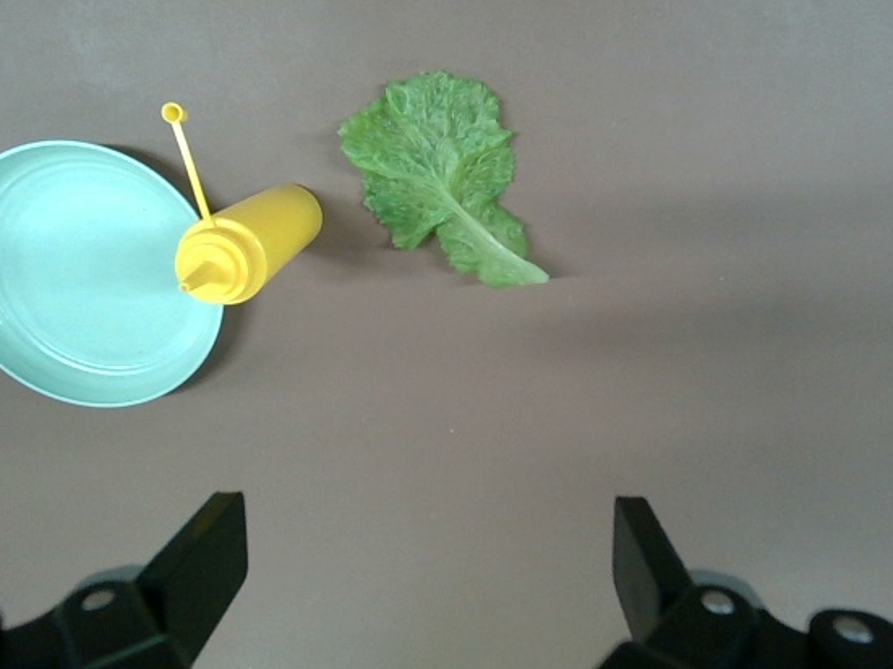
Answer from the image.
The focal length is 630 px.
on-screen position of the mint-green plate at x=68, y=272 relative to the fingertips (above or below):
above
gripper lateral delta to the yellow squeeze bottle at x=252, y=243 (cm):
left: 11
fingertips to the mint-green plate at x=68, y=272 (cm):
43
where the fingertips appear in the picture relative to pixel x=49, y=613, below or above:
above
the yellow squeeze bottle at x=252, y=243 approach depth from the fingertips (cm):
17
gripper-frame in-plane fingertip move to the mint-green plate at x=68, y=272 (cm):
left: 29, up: 3
